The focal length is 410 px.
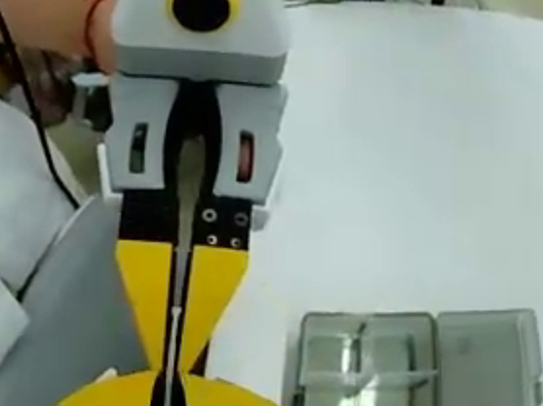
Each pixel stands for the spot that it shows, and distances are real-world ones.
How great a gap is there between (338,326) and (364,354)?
0.041 metres

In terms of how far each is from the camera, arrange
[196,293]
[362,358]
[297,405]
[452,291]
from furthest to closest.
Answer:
[452,291] → [362,358] → [297,405] → [196,293]

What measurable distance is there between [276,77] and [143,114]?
0.205 feet

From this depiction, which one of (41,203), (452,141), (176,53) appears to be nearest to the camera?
(176,53)

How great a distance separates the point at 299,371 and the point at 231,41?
0.819 ft

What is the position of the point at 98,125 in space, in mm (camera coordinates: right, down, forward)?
(-490, -224, 1099)

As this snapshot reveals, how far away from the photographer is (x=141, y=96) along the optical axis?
0.174 meters

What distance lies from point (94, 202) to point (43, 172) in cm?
4.4

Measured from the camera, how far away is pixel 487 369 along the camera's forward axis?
1.025 feet

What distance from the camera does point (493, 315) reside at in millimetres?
334

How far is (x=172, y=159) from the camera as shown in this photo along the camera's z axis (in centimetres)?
17.4

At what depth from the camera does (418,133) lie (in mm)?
516

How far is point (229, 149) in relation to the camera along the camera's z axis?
170mm

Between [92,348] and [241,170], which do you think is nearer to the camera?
[241,170]

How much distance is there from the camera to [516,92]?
56.5cm

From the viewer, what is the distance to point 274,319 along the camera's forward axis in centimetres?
37.7

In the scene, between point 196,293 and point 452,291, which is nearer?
point 196,293

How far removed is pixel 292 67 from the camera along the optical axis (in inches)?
23.94

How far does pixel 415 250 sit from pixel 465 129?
8.35 inches

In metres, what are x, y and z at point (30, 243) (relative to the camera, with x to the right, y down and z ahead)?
(-0.154, 0.027, 0.234)

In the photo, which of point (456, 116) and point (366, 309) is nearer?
point (366, 309)

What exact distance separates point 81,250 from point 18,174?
7.1 cm

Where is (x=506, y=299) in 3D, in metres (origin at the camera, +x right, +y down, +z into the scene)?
(0.253, 0.098, 0.376)
